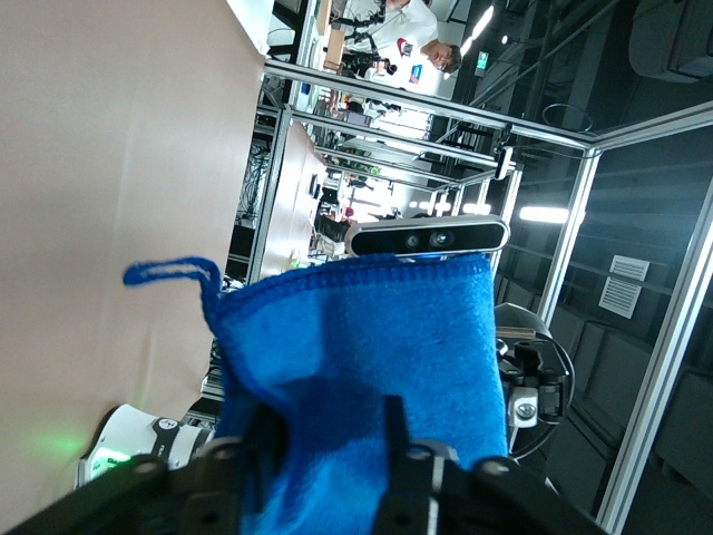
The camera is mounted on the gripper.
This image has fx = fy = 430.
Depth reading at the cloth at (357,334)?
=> About 14.4 cm
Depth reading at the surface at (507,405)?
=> About 23.0 cm
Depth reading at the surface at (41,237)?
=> About 59.1 cm
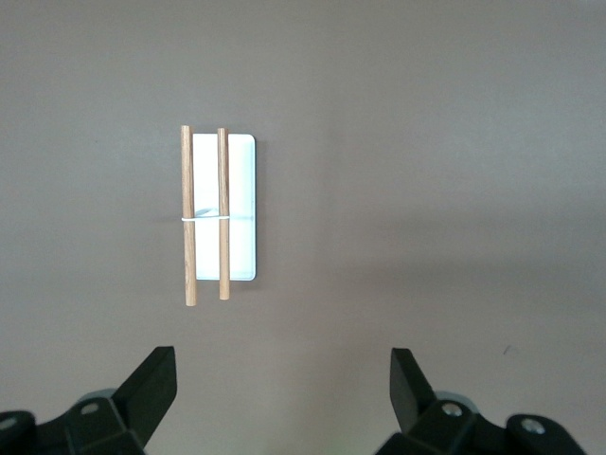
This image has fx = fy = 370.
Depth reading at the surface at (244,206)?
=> About 61.0 cm
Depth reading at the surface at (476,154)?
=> About 60.4 cm
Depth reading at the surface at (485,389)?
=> About 66.7 cm
